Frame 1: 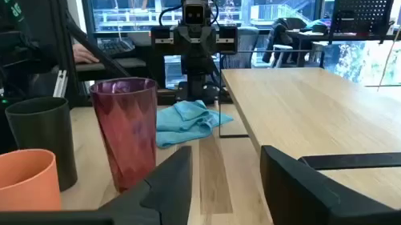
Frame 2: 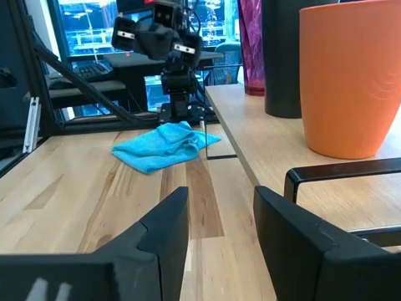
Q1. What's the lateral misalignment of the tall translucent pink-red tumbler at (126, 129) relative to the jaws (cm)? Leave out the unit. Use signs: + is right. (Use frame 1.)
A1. -11

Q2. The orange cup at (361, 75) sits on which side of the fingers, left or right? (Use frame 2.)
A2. right

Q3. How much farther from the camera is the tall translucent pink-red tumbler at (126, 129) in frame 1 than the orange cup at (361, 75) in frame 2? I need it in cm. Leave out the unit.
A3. 17

